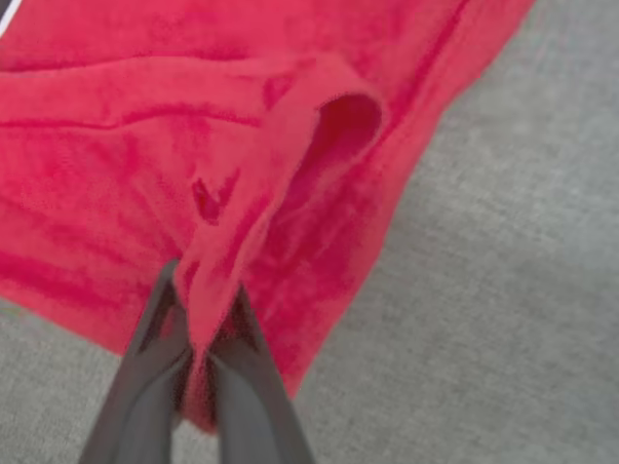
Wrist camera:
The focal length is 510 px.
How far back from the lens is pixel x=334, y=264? 13.8 cm
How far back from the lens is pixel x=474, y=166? 14.3 cm
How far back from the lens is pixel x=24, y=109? 13.2 cm
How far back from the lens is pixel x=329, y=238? 13.6 cm
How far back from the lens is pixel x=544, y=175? 14.4 cm
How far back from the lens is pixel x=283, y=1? 13.8 cm
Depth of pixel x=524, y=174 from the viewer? 14.4 cm
